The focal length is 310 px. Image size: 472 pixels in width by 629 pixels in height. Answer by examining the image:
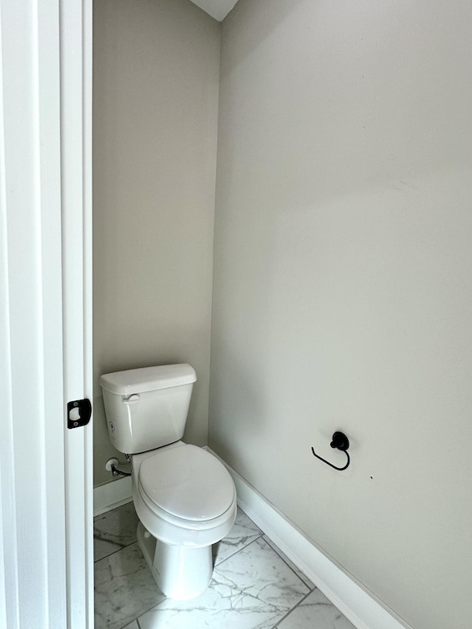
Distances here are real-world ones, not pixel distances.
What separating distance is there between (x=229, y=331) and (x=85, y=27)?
1.31 meters

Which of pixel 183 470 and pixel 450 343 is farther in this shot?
pixel 183 470

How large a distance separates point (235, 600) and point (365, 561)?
1.71 feet

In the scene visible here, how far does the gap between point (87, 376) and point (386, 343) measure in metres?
0.88

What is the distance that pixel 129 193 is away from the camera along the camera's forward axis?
4.80 feet

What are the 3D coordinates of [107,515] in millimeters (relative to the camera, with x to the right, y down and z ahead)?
(-648, 1012, 1588)

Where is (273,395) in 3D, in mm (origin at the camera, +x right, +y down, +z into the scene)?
(172, 364, 1427)

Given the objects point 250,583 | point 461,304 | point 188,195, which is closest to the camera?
point 461,304

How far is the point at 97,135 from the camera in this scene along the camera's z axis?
1.34 metres

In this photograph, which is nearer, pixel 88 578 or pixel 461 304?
pixel 88 578

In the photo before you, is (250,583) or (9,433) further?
(250,583)

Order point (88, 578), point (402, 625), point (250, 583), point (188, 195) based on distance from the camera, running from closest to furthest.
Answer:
point (88, 578)
point (402, 625)
point (250, 583)
point (188, 195)

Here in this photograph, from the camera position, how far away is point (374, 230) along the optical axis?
102 centimetres

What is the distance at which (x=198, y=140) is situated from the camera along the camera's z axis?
1636 mm

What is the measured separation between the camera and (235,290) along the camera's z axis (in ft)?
5.33

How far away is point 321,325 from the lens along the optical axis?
1201mm

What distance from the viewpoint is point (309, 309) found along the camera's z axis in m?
1.24

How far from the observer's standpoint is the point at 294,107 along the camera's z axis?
4.08ft

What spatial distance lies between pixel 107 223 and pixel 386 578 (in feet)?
5.72

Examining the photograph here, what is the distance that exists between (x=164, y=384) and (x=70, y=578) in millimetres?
796

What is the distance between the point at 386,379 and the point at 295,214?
711 mm

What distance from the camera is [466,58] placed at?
0.79m

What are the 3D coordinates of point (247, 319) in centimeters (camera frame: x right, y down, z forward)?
(6, 2, 155)
